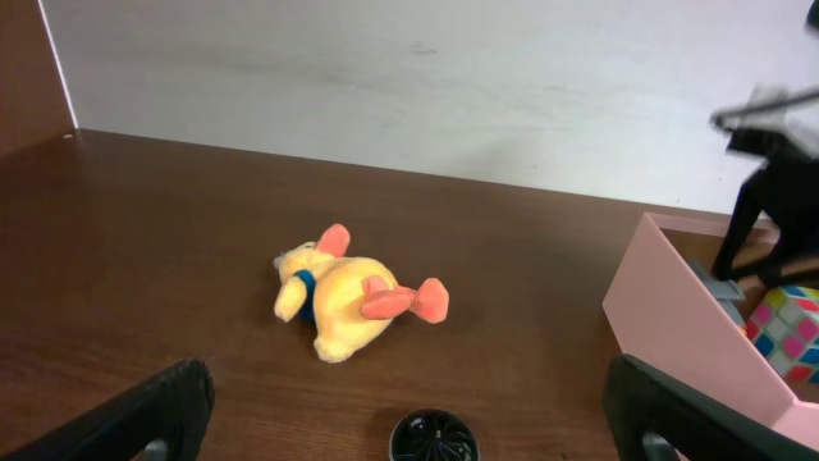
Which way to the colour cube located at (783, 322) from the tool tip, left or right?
right
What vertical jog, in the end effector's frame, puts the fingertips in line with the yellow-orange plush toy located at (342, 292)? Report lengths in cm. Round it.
down: 10
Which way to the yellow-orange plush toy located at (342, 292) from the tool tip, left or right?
left
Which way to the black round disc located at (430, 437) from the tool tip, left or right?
right
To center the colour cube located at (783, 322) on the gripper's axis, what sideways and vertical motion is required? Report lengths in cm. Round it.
right: 30 / down: 14
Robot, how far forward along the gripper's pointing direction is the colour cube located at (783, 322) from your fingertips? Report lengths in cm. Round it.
19
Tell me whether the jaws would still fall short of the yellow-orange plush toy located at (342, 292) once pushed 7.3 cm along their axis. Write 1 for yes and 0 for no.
1
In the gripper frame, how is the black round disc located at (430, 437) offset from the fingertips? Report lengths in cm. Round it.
right: 1 / down: 14 / forward: 9
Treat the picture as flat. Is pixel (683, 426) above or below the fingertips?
below
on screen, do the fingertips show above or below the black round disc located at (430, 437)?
above
